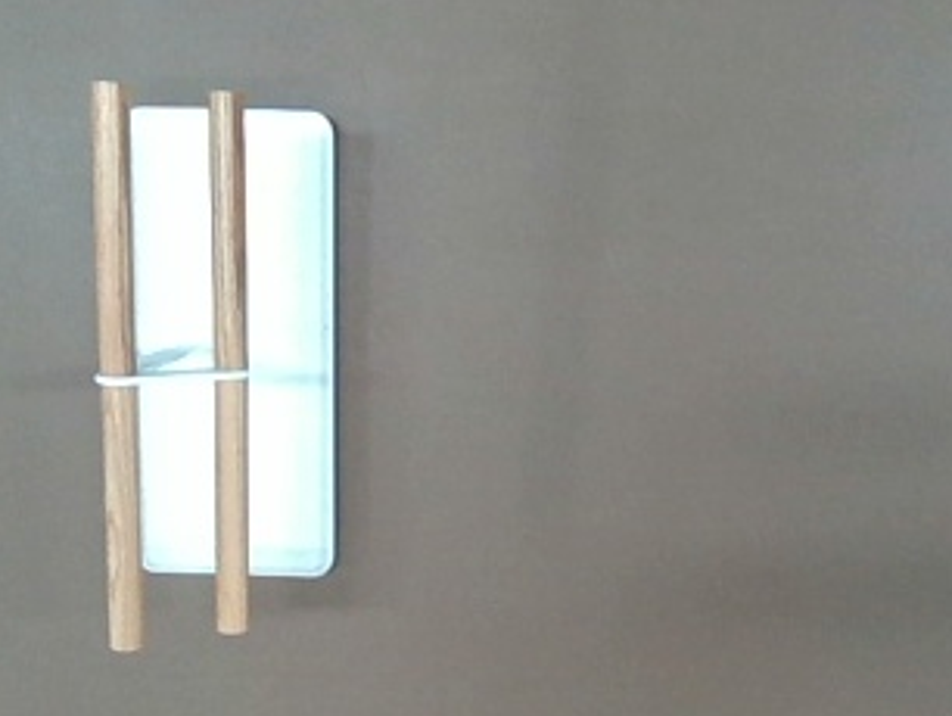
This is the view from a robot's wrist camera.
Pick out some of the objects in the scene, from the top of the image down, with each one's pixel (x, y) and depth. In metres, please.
- wooden stick: [225, 116], 0.522 m
- white rectangular plate: [287, 154], 0.607 m
- wooden stick: [116, 356], 0.552 m

